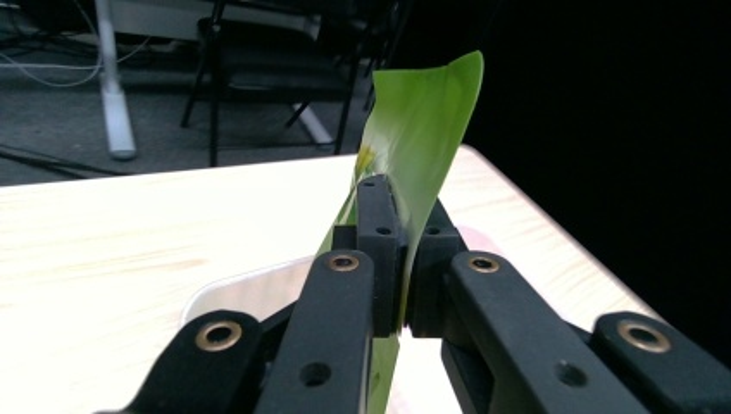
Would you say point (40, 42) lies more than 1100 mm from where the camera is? yes
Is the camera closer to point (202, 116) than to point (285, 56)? no
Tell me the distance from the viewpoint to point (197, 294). 188 mm
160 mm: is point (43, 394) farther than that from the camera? yes
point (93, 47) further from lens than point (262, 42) yes
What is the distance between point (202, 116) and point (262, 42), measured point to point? 525 mm
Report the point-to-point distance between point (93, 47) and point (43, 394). 1913 mm
